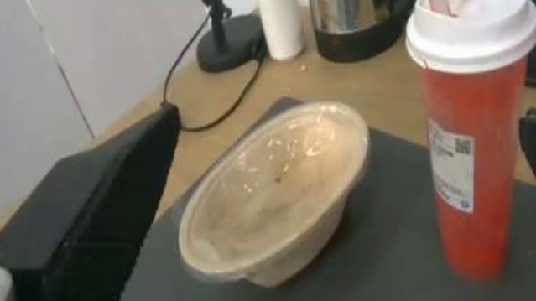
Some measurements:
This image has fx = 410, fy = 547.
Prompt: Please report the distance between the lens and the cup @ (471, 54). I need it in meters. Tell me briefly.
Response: Around 0.256 m.

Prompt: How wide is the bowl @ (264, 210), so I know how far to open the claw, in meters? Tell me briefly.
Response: About 0.134 m.

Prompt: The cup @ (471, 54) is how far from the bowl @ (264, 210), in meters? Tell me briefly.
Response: roughly 0.268 m

